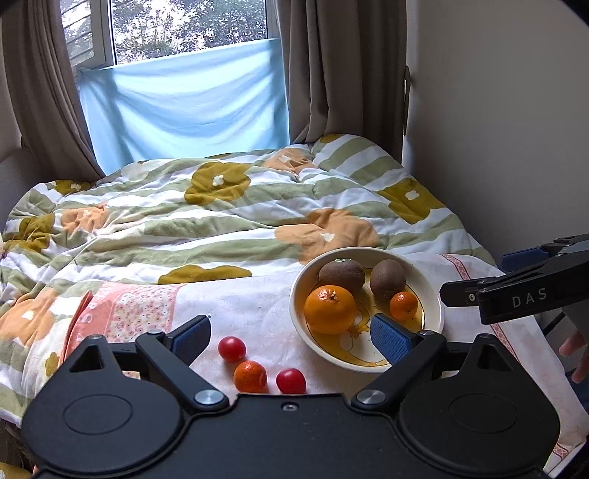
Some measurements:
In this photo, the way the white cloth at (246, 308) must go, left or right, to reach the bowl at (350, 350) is right.
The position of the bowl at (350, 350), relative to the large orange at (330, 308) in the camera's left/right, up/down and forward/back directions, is 2.7 cm to the right, 5.3 cm down and 0.8 cm forward.
